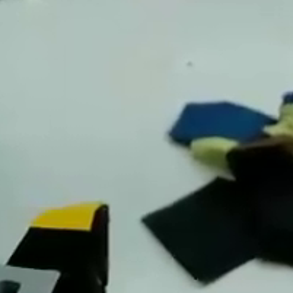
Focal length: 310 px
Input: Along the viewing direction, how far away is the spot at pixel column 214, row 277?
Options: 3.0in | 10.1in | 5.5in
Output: 10.1in
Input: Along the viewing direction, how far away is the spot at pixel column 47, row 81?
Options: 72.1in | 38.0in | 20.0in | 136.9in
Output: 20.0in
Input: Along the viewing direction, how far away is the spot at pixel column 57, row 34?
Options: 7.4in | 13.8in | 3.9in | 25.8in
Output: 25.8in
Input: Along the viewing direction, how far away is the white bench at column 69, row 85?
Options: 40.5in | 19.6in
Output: 19.6in
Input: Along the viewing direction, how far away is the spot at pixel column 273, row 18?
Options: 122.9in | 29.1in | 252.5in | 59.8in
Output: 29.1in
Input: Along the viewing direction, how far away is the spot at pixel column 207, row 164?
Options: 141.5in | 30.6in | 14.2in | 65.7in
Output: 14.2in
